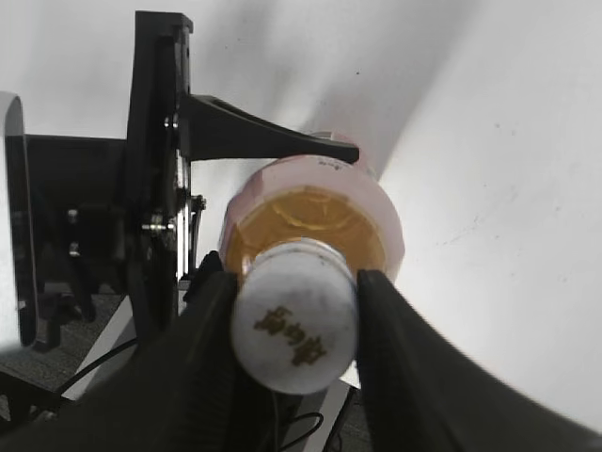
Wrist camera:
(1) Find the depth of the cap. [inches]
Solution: 4.0 inches
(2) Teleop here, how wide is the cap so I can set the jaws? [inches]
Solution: 1.1 inches
